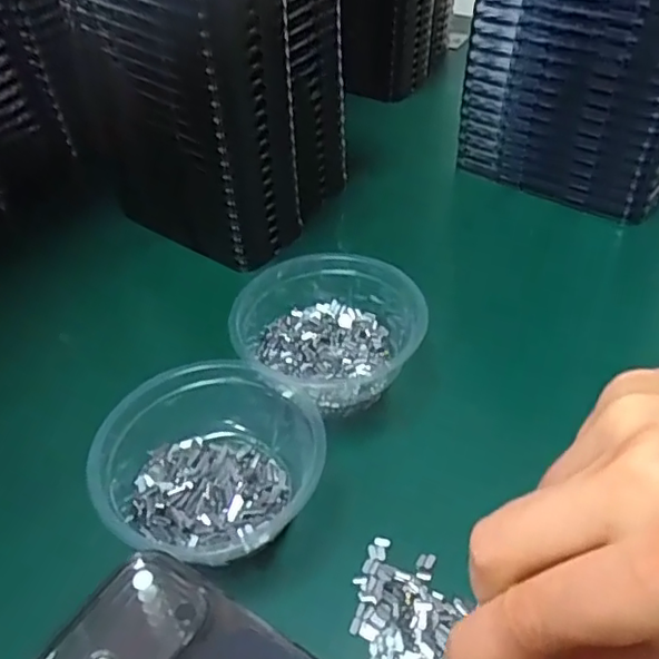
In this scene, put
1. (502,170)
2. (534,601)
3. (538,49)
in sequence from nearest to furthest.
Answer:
(534,601) → (538,49) → (502,170)

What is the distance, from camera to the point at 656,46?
1.443ft

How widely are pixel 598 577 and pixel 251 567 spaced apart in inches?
7.93

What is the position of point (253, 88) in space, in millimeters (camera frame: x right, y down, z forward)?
(-48, -152, 427)

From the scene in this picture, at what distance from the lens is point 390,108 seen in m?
0.694

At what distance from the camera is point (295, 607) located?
31.2cm

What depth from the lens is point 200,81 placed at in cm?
40.6

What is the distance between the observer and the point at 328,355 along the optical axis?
0.413 metres

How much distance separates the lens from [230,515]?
0.336 metres

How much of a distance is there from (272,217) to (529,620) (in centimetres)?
39.3

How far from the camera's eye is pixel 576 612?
15.3 cm

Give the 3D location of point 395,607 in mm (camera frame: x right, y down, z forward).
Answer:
(31, 129, 315)

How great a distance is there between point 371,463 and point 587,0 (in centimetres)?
33.6

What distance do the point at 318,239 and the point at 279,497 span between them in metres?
0.241

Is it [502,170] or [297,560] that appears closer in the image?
[297,560]

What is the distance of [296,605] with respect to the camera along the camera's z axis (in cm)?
31.3

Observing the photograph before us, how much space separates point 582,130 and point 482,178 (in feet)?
0.325

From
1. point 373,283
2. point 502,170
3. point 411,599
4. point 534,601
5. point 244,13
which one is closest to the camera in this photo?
point 534,601

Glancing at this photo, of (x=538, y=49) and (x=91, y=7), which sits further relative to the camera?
(x=538, y=49)

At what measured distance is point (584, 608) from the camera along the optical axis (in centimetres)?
15.2

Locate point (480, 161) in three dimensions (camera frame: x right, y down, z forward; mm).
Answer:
(128, -142, 575)

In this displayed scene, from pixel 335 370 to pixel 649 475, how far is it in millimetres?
259

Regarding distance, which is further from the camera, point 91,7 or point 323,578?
point 91,7
